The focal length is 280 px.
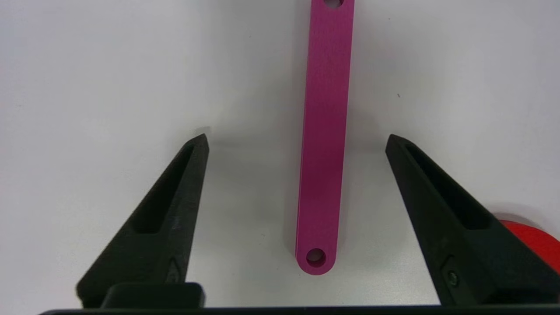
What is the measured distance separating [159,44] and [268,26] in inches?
2.04

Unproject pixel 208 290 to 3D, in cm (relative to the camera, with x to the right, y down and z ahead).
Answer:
(-3.3, 6.6, 13.7)

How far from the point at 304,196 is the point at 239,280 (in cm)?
5.4

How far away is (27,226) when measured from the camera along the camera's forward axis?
0.137 meters

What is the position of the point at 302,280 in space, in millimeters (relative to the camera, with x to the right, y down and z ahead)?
(12, 60, 136)

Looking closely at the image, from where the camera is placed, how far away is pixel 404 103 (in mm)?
130

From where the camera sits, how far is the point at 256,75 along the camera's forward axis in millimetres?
131

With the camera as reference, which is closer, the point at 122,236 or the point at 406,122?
the point at 122,236

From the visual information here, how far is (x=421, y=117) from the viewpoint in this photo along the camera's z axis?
13.0cm

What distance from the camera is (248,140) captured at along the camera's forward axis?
5.21 inches

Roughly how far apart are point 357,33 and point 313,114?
4.6 centimetres

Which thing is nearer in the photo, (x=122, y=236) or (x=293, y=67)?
(x=122, y=236)

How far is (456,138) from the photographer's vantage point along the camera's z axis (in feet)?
0.429

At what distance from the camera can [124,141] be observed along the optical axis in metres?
0.133

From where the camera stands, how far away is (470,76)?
0.129 m

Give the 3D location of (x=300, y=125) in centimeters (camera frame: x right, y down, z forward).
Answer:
(1.1, -1.4, 13.2)

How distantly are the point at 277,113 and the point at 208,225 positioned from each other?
0.204 ft

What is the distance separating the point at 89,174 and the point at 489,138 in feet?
0.624

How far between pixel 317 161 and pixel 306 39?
0.057 metres

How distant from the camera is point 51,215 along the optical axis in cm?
13.6
